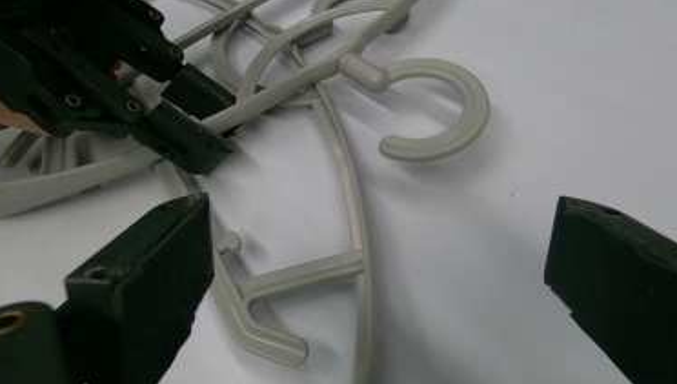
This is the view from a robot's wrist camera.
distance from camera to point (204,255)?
86 millimeters

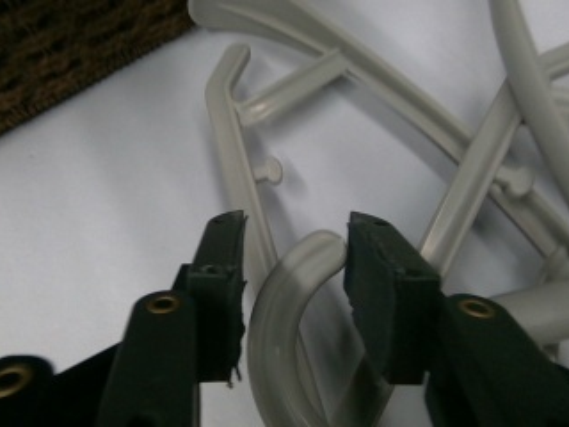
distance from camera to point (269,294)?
81 millimeters

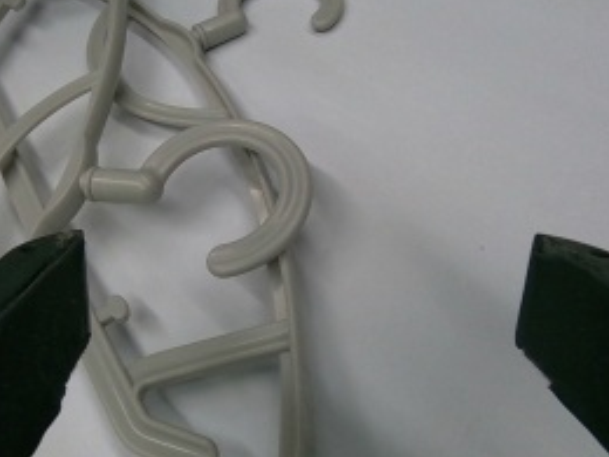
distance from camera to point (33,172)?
213 millimeters

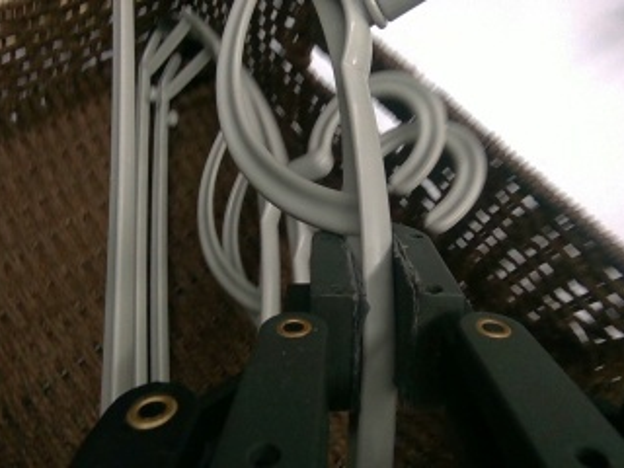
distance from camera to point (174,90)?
320 millimeters

